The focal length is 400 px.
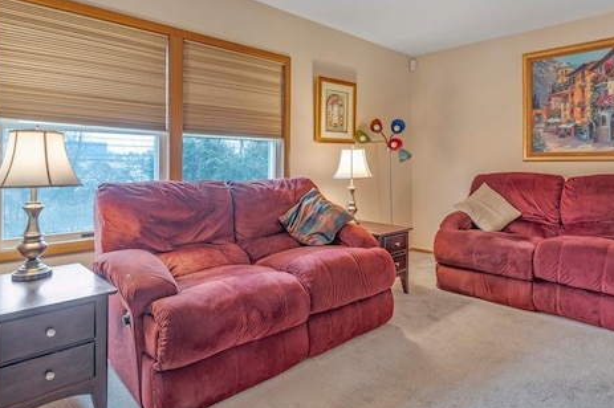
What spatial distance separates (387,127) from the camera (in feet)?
14.9

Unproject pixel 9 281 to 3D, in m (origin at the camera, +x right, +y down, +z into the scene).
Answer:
(-1.34, 0.34, 1.93)

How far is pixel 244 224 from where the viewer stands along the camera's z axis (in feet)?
9.12

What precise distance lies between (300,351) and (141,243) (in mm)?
1084

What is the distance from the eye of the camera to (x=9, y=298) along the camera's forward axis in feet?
5.61

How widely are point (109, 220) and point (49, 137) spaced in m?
0.56

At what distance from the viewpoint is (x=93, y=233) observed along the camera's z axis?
8.66 feet

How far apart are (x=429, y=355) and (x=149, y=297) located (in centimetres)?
155

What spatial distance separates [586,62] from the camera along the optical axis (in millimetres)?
3424

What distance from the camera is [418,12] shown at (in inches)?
132

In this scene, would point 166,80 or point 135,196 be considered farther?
point 166,80

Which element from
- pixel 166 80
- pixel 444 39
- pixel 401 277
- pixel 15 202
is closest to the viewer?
pixel 15 202

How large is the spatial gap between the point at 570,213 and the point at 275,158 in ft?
8.50

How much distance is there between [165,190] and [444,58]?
11.6ft

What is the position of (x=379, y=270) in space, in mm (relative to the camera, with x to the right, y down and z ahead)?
(473, 422, 2559)

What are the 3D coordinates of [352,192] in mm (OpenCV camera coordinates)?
(432, -113, 3724)

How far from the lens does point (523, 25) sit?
3.62m

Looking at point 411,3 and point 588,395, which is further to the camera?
point 411,3

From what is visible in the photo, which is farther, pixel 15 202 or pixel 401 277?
pixel 401 277

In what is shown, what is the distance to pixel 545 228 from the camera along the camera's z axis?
337cm

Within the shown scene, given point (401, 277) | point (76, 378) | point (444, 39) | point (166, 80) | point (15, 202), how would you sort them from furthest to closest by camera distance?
1. point (444, 39)
2. point (401, 277)
3. point (166, 80)
4. point (15, 202)
5. point (76, 378)

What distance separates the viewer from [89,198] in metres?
2.66

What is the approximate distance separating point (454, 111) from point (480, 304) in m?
2.27
